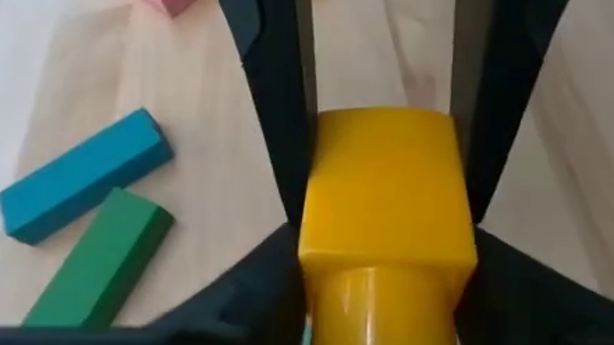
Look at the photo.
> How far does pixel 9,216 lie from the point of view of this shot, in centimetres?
Depth: 19.2 cm.
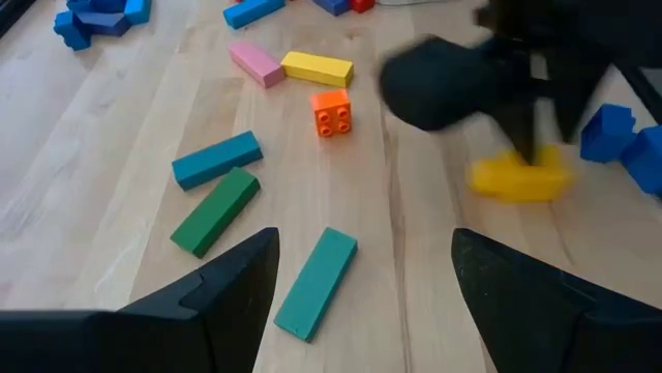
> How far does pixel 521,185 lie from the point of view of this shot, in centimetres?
Depth: 23.7 cm.
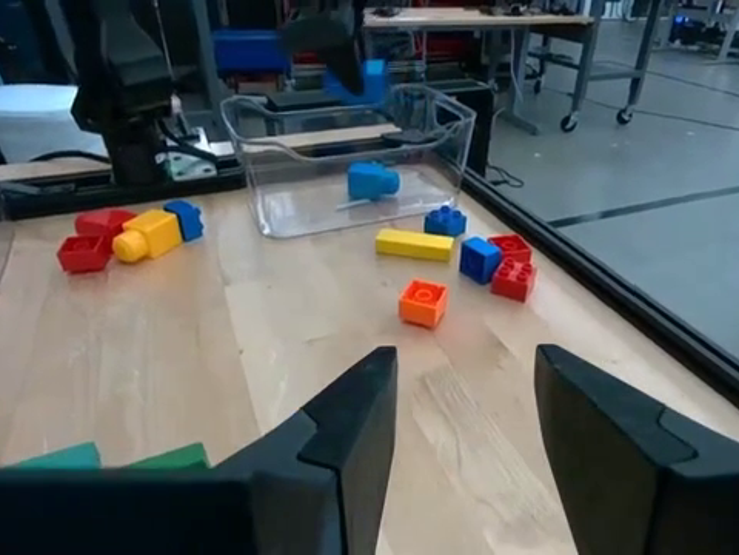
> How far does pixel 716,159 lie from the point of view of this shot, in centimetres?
Depth: 308.2 cm.
